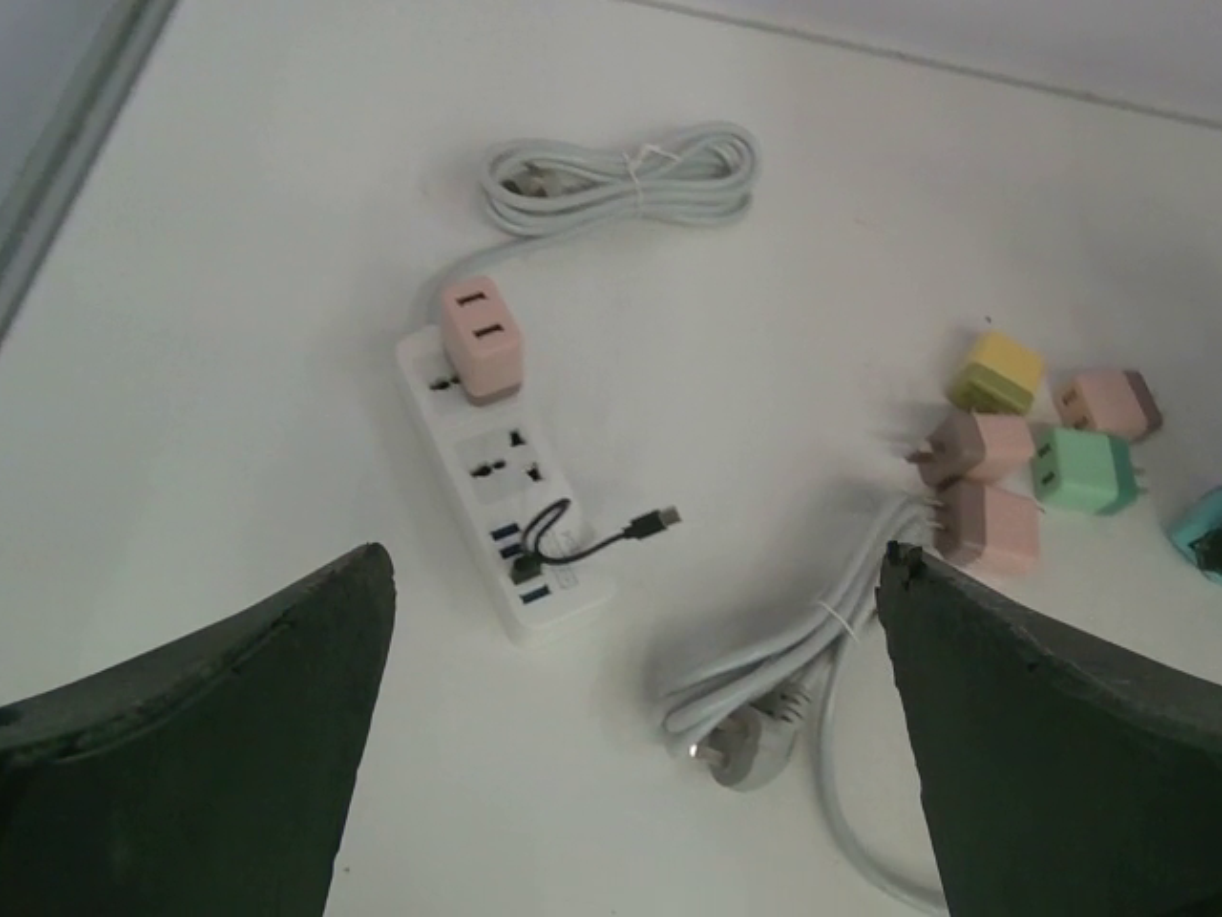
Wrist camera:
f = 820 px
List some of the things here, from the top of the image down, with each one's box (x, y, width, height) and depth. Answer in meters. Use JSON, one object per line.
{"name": "coiled white power cable", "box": [433, 122, 327, 170], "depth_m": 0.459}
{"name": "pink power adapter", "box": [439, 277, 86, 128], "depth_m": 0.353}
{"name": "white power strip", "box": [397, 325, 218, 321], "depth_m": 0.376}
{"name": "pink power adapter", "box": [1056, 369, 107, 72], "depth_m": 0.470}
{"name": "pink power adapter", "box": [909, 411, 126, 76], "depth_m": 0.421}
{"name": "green power adapter", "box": [1031, 428, 111, 88], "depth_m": 0.442}
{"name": "pink power adapter", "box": [934, 480, 105, 97], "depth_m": 0.413}
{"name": "coiled white power cable", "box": [664, 497, 283, 418], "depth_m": 0.357}
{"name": "black USB cable", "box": [512, 499, 170, 86], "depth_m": 0.352}

